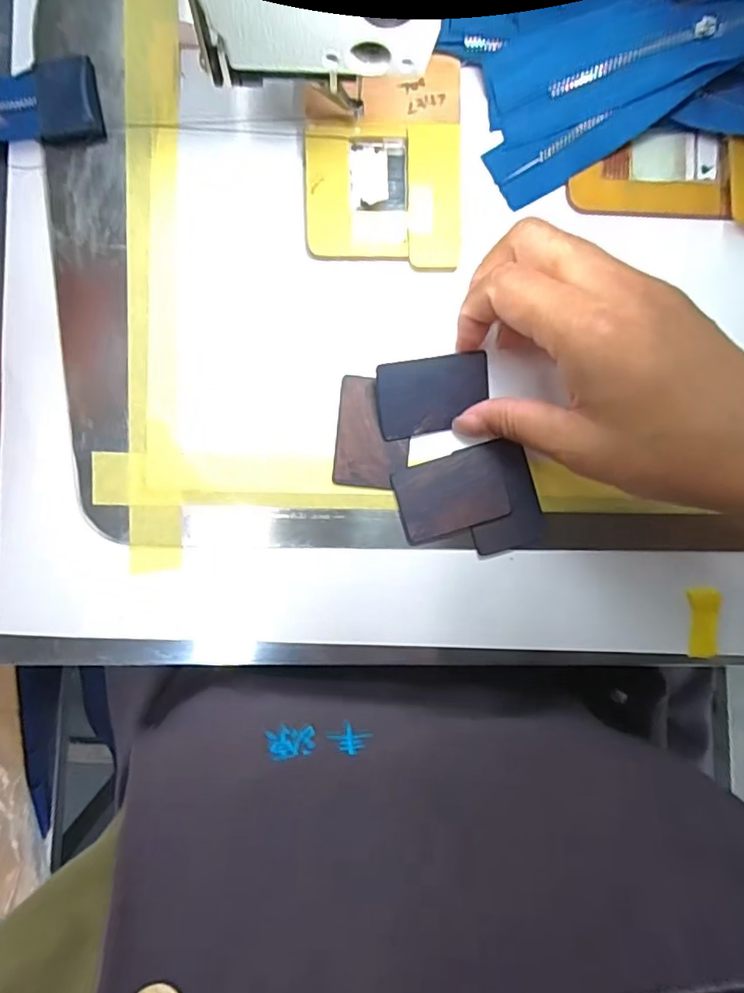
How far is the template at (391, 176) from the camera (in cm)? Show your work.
Edges: (434, 55), (434, 272)
Physical size ≈ 10.0 cm
Apparent size = 272 − 55 = 217 px
Focal length ≈ 570 px
Distance = focal length × physical size ÷ apparent size = 570 × 10.0 ÷ 217 = 26.3 cm
